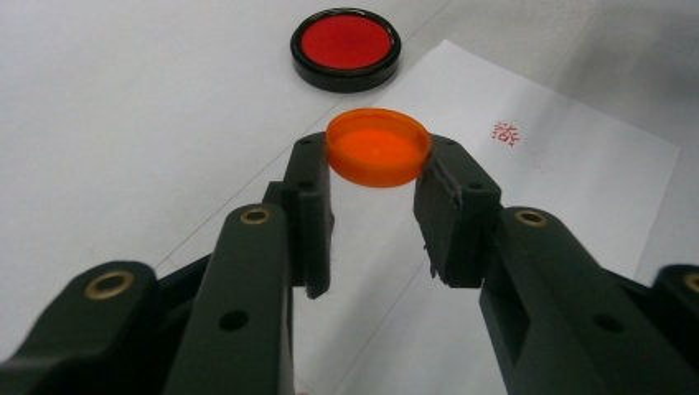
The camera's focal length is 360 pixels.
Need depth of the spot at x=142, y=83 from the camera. around 21.9 centimeters
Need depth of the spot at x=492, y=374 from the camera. around 13.6 centimeters
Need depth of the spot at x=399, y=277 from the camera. around 15.6 centimeters
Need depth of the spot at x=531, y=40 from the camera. around 24.6 centimeters
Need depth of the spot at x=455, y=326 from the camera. around 14.5 centimeters
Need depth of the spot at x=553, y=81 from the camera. around 22.4 centimeters
